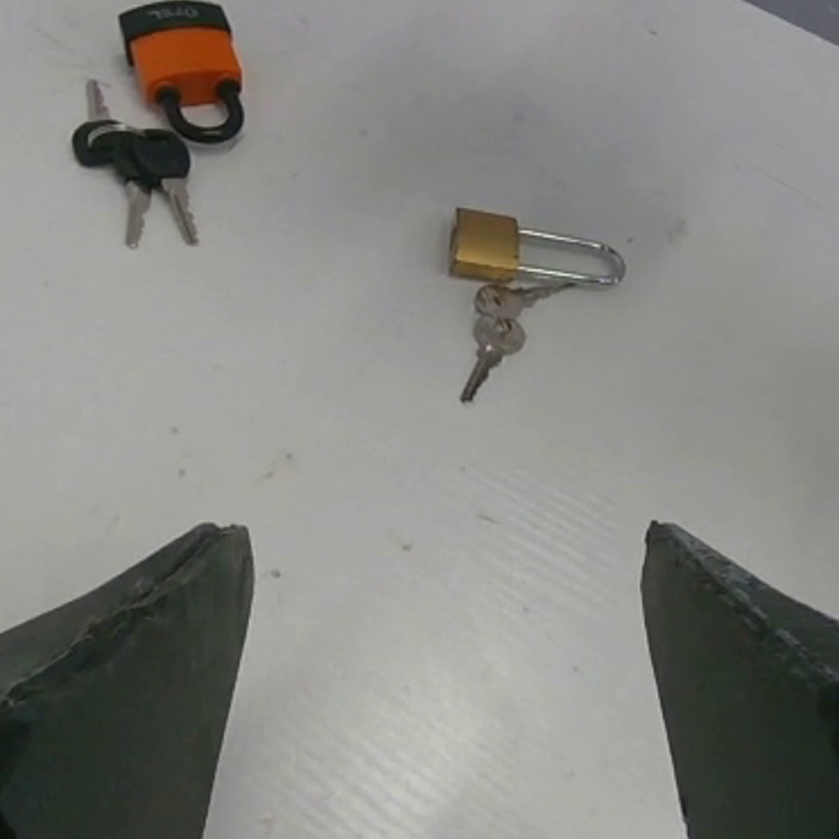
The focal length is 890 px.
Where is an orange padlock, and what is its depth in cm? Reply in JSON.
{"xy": [177, 39], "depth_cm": 37.4}
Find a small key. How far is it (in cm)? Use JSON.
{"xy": [498, 338], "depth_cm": 34.2}
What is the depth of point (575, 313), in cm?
35.7
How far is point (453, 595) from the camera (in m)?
0.28
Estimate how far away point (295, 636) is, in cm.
27.0
